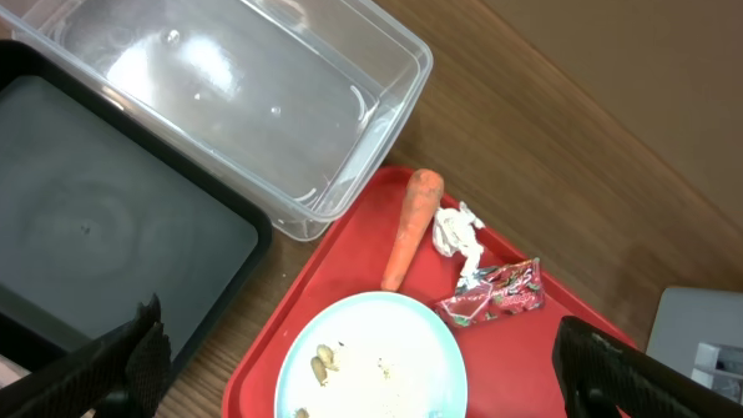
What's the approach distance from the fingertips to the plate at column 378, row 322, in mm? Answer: It's 223 mm.
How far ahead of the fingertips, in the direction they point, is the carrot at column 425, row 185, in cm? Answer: 28.6 cm forward.
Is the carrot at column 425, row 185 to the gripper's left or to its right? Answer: I'm going with right.
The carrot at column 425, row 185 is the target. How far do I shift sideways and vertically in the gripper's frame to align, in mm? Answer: It's 62 mm to the right and 92 mm down in the gripper's frame.
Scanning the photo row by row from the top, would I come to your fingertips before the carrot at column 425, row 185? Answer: No.
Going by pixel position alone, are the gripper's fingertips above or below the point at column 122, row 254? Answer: The gripper's fingertips appear below the point at column 122, row 254 in the frame.
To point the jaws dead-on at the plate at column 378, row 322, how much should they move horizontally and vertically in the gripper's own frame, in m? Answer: The sideways and vertical offset from the gripper's axis to the plate at column 378, row 322 is 0.016 m to the right and 0.207 m down.
